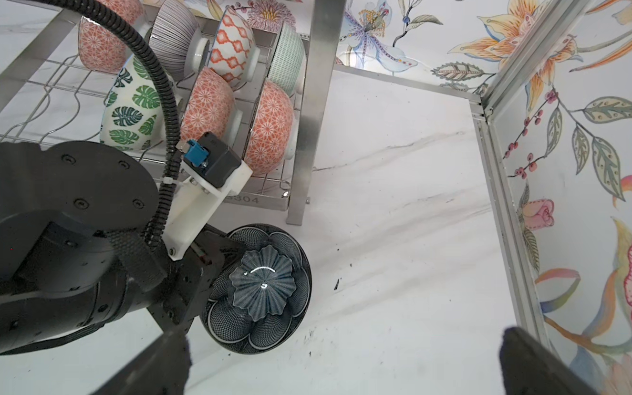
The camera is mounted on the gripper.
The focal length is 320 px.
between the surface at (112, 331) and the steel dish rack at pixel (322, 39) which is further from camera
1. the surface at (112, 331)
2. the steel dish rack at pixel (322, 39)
1
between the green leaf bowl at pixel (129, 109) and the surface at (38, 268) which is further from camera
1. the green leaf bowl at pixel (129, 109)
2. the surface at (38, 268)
1
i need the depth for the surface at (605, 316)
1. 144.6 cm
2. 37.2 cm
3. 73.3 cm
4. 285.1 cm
2
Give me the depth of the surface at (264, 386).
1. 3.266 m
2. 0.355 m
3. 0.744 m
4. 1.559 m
2
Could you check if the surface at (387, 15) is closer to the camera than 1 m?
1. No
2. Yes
2
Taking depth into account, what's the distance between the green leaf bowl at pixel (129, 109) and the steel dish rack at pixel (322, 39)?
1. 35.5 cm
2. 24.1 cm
2
